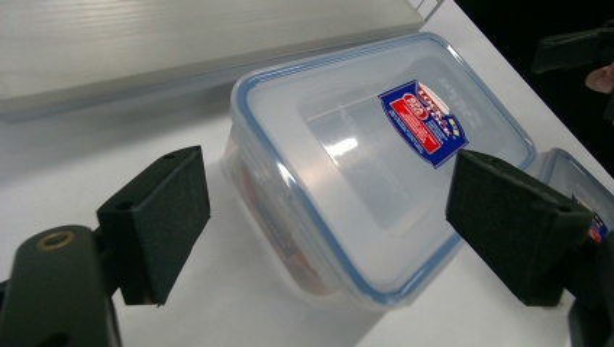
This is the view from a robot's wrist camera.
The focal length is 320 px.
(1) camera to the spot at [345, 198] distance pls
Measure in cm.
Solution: 13.5
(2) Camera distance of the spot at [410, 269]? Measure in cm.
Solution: 13.3
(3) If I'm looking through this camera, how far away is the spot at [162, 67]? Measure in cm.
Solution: 19.6
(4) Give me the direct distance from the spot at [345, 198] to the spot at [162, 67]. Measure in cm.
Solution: 14.6
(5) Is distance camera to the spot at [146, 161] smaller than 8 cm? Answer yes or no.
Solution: No.
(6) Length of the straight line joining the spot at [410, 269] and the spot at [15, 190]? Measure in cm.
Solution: 18.6
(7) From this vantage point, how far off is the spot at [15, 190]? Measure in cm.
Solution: 14.8
